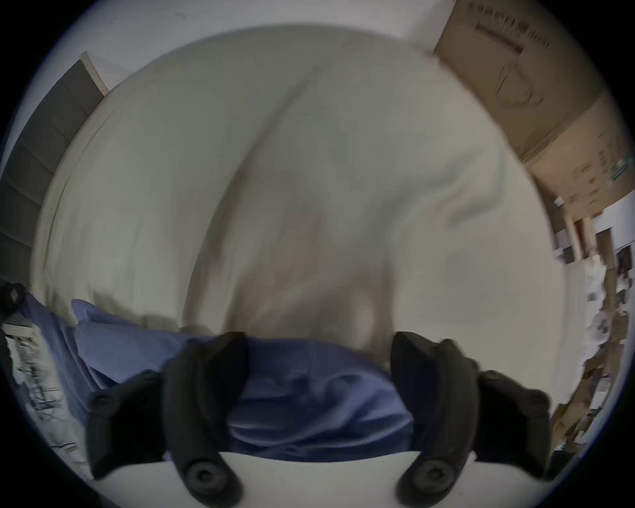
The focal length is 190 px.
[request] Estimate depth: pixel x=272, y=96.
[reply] Approximately 122 mm.
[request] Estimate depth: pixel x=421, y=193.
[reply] Approximately 113 mm.
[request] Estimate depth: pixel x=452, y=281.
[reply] Approximately 104 mm.
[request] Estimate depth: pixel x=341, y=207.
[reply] Approximately 111 mm.
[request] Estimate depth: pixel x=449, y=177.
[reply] Approximately 119 mm.
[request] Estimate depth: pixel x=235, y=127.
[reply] Approximately 113 mm.
